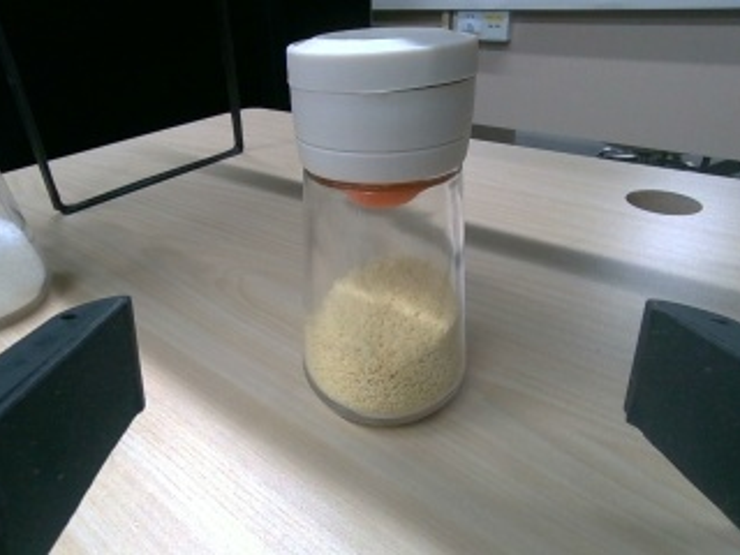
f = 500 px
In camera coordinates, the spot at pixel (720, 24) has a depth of 1.250 metres.
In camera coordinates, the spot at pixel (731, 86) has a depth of 1.286 metres.
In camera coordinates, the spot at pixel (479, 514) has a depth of 0.164 metres.
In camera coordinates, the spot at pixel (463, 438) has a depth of 0.191 metres.
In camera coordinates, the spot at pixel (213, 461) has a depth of 0.180 metres.
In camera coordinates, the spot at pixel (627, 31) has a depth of 1.368 metres.
